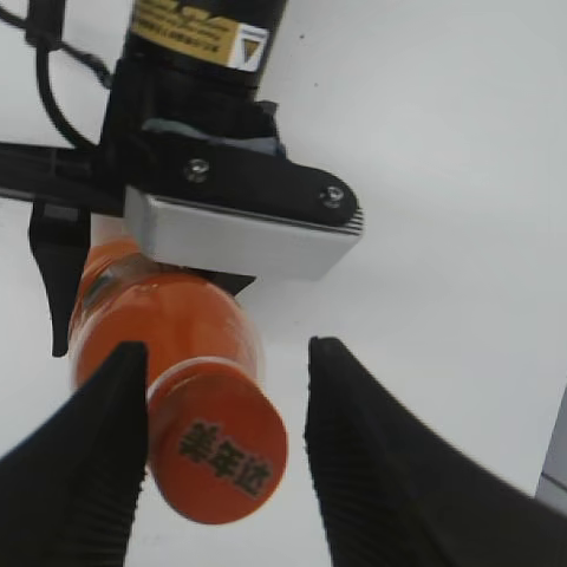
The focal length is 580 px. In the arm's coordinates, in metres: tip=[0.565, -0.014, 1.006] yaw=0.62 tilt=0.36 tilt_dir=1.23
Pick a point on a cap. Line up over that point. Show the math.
Cap: pixel (217, 458)
Going straight down, the gripper lands at: (230, 382)
Error right in the image ≈ -0.003 m
Error up in the image ≈ -0.015 m
Image right, in the arm's axes = (cos(yaw), sin(yaw)) = (cos(0.62), sin(0.62)) = (0.814, 0.581)
Image up, in the arm's axes = (-sin(yaw), cos(yaw)) = (-0.581, 0.814)
Move = error right × image right + error up × image up = -0.003 × (0.814, 0.581) + (-0.015) × (-0.581, 0.814) = (0.006, -0.014) m
New position = tip + move = (0.565, -0.014) + (0.006, -0.014) = (0.571, -0.028) m
Distance to move = √(0.006² + (-0.014)²) = 0.015 m
Lined up to begin with (within 0.02 m)? 0.015 < 0.02, so yes
